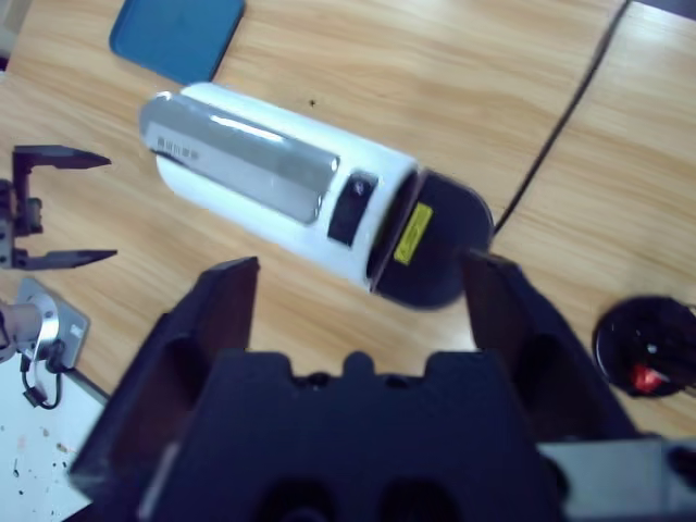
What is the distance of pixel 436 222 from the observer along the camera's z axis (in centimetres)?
24.6

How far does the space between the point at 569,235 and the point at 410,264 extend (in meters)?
0.239

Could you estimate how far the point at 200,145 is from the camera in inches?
9.27

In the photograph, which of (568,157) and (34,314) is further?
(34,314)

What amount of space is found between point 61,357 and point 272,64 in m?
0.608

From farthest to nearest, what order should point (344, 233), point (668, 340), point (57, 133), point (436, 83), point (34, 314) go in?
point (57, 133), point (34, 314), point (436, 83), point (668, 340), point (344, 233)

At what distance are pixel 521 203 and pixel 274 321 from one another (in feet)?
1.176

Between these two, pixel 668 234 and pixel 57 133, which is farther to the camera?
pixel 57 133

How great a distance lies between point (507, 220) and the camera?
0.388m

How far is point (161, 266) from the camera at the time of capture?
0.515 meters

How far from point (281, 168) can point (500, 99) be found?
0.317 metres

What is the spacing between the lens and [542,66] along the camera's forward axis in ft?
1.245

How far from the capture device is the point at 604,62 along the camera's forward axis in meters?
0.362

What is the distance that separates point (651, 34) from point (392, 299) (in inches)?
17.19

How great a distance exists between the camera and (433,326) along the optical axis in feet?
1.345

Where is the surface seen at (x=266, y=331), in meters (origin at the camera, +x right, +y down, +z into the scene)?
(-0.131, 0.080, 0.469)

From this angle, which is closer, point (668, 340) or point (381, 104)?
point (668, 340)

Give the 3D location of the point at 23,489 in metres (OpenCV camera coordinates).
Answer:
(-0.676, 0.434, 0.610)

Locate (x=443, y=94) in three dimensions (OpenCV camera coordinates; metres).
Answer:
(0.109, -0.231, 0.408)

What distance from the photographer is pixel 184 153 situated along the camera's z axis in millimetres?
242

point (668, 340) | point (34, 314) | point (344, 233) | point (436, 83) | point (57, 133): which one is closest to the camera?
point (344, 233)

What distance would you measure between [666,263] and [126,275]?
744 mm

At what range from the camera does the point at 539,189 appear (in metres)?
0.379
